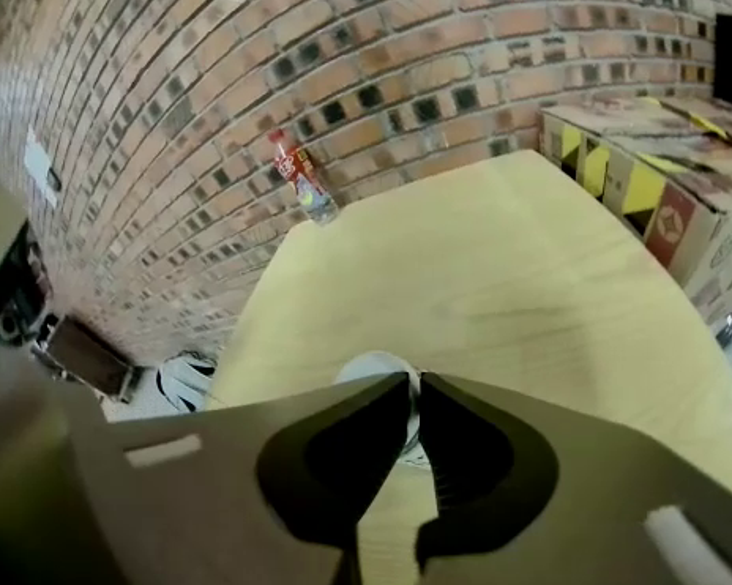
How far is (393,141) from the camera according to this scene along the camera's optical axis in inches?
15.19

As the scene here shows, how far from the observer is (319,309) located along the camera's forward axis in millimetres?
316

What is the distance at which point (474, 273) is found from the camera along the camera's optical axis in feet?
0.77

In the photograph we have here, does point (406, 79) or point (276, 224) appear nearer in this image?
point (406, 79)

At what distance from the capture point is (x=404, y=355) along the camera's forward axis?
21.7cm

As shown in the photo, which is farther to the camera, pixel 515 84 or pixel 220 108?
pixel 220 108

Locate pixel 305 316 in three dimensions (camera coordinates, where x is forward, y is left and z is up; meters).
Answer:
(0.322, 0.081, -0.032)

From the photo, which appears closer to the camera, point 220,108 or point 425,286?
point 425,286

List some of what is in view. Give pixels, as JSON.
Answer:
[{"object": "cup", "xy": [369, 371]}]

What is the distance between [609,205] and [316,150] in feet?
1.62

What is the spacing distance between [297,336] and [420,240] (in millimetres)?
204

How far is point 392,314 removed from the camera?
0.835 feet

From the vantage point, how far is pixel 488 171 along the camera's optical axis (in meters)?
0.35

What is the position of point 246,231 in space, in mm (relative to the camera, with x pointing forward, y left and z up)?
(599, 315, 152)

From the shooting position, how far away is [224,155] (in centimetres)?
44.4

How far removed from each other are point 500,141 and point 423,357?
41.8 centimetres

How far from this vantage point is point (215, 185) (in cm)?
50.2

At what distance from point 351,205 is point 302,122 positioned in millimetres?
192
